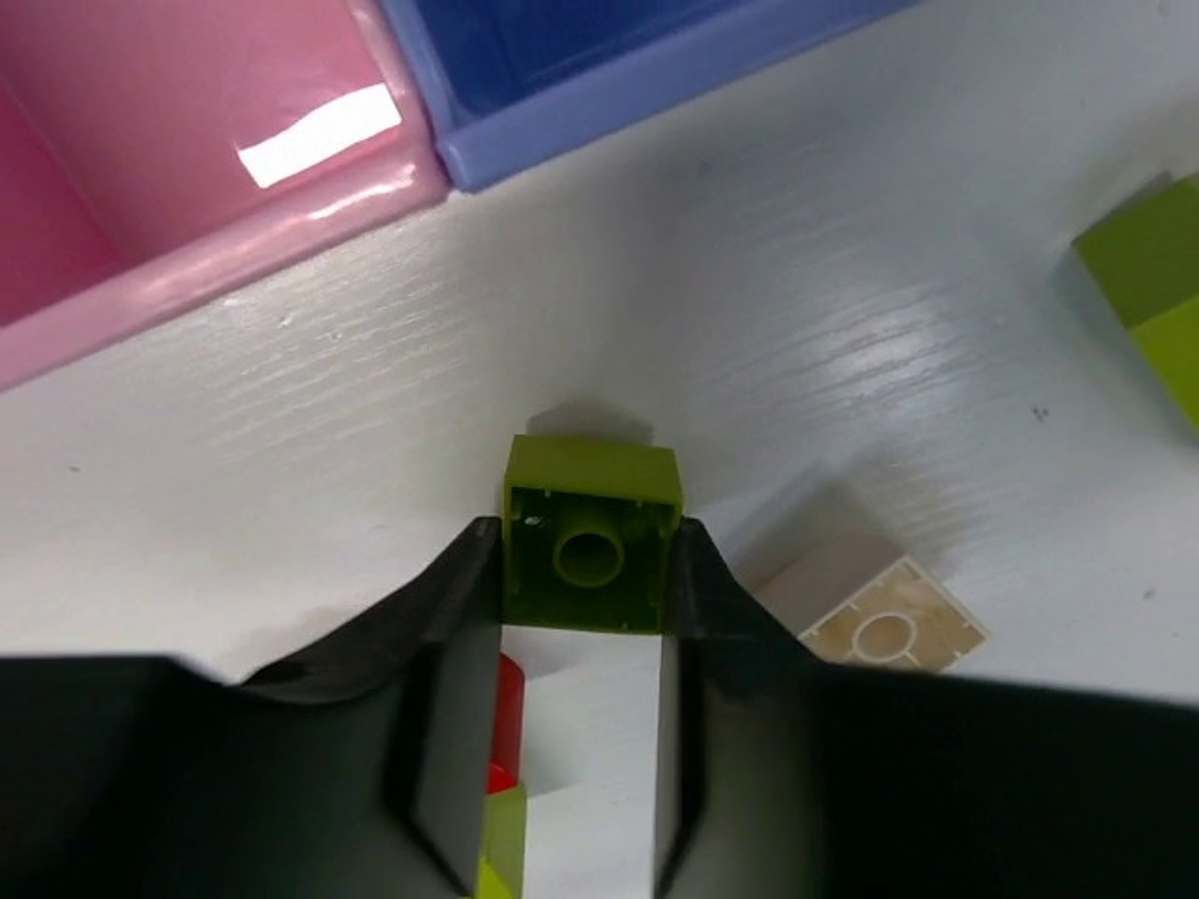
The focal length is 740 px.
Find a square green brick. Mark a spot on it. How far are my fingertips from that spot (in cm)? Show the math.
Where the fingertips would meet: at (569, 538), depth ≈ 14.9 cm
Square green brick: at (592, 506), depth ≈ 13.2 cm
Ahead = object depth - fingertip depth = 13.2 - 14.9 = -1.7 cm
Right of the fingertips ≈ 0.5 cm
Down from the fingertips ≈ -0.8 cm
Total distance = √(ahead² + right² + down²) = √((-1.7)² + 0.5² + (-0.8)²) = 1.9 cm
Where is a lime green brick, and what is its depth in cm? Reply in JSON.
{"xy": [1138, 253], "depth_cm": 12.1}
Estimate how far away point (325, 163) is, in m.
0.121
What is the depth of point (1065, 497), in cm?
16.0
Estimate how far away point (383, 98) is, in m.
0.117
